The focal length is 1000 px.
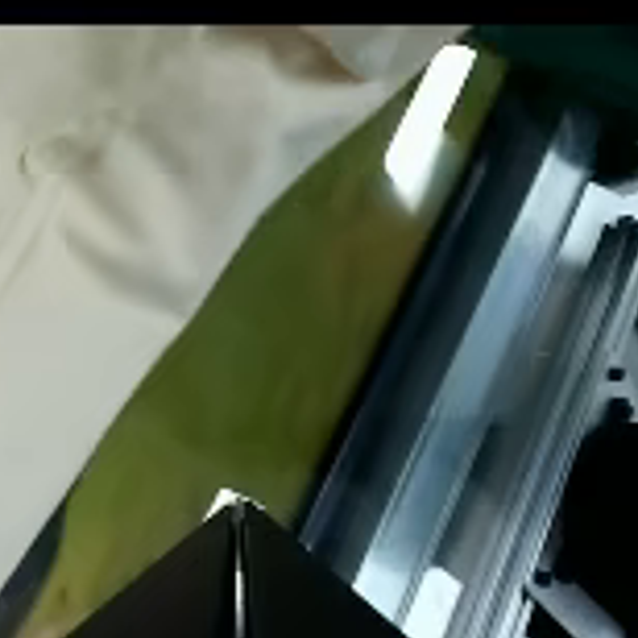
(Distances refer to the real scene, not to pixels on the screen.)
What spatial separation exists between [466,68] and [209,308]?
0.669 feet

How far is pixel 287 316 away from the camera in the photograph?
1.422ft

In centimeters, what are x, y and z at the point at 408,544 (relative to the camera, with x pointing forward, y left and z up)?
(46.5, -4.2, -10.6)

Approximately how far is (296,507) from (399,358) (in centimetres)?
9.3

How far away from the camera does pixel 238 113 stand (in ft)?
1.300

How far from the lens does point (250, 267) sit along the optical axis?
0.415 metres

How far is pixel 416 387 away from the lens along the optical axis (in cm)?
48.5

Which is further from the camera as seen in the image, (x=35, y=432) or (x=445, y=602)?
(x=445, y=602)

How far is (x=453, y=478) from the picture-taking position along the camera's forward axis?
1.602 ft

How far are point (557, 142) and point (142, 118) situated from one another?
267 millimetres

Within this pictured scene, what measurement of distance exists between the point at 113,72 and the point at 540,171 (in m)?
0.263

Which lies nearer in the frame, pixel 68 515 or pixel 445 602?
pixel 68 515

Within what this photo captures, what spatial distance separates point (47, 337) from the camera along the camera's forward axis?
34.4 cm

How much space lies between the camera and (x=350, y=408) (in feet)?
1.532

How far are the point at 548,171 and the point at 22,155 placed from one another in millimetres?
307

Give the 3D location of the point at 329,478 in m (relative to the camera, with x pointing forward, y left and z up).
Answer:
(0.456, -0.005, -0.073)

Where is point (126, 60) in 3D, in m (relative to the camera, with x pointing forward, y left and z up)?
(0.361, 0.069, 0.093)

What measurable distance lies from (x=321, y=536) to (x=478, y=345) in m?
0.128

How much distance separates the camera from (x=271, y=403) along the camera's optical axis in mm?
429

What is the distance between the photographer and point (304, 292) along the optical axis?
0.441 metres
